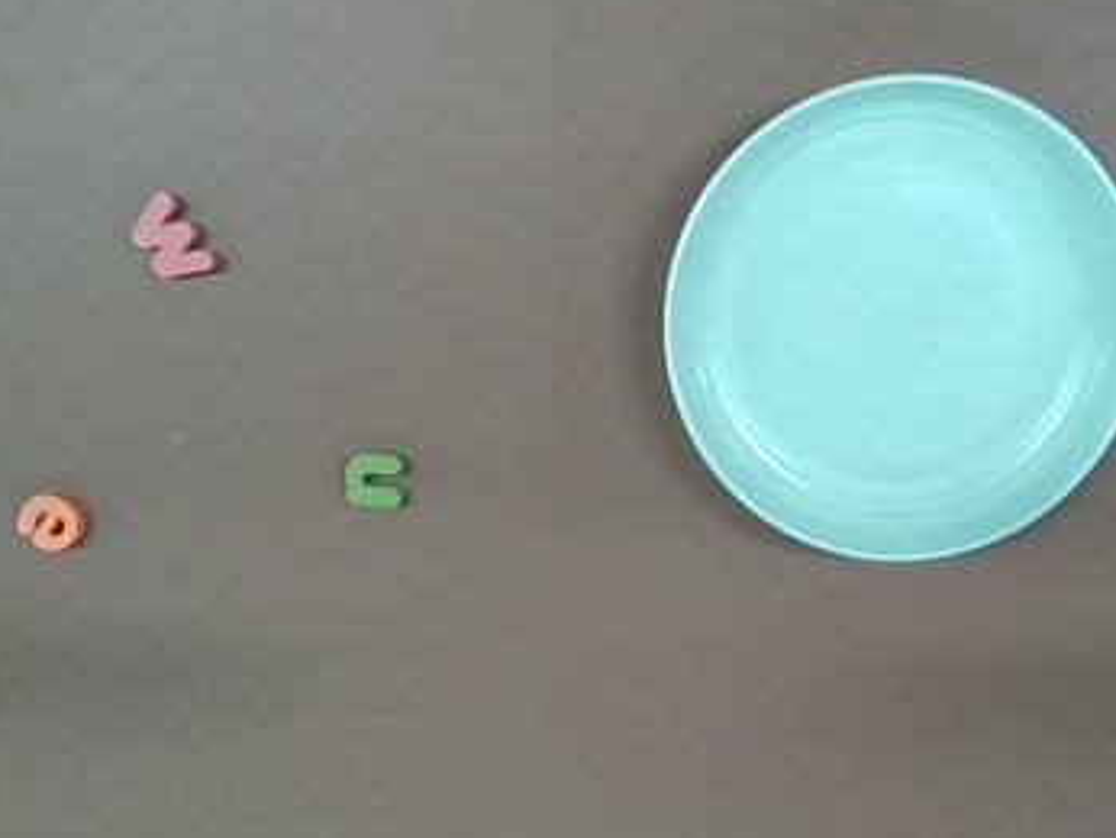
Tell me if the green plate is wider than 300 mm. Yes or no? No
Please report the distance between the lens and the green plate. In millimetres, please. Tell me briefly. 526 mm.
